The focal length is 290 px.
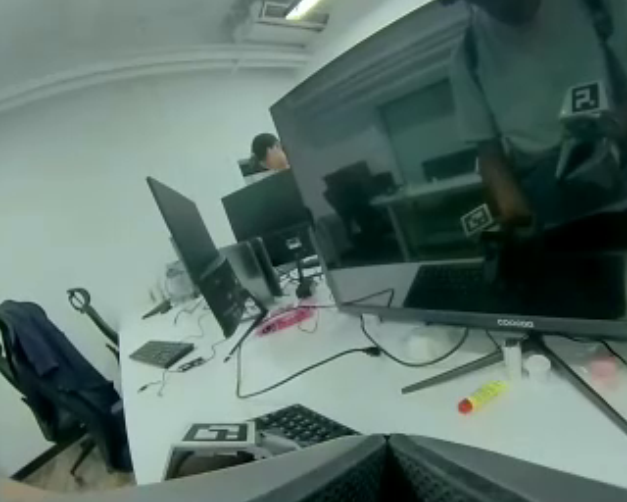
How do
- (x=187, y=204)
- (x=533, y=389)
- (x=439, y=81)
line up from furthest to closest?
(x=187, y=204)
(x=533, y=389)
(x=439, y=81)

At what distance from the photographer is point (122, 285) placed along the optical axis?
276.0cm

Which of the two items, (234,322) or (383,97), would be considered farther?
(234,322)

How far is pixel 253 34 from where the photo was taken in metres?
3.167

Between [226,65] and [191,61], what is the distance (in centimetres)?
41.5

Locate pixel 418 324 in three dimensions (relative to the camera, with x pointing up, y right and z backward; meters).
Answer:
(-0.153, 0.215, -0.574)

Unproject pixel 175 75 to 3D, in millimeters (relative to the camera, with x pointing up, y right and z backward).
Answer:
(1948, -1606, -3130)

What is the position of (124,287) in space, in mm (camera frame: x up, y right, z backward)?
(-308, -1841, -2763)

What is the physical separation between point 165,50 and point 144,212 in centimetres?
161.6

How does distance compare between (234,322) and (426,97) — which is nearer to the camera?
(426,97)

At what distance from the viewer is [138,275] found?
112.10 inches

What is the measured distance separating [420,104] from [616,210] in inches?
8.65

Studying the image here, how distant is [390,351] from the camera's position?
0.527m

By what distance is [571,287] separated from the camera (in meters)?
0.223

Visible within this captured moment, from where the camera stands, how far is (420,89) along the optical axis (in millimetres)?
280

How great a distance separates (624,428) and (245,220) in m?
1.328

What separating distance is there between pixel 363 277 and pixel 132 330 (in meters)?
1.865

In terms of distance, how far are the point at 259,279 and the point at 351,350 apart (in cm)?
59.8

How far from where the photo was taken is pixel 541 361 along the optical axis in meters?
0.297

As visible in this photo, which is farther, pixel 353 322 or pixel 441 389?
pixel 353 322

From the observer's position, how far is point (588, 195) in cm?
18.8

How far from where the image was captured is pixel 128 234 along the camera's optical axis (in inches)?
111.51

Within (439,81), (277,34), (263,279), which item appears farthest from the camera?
(277,34)
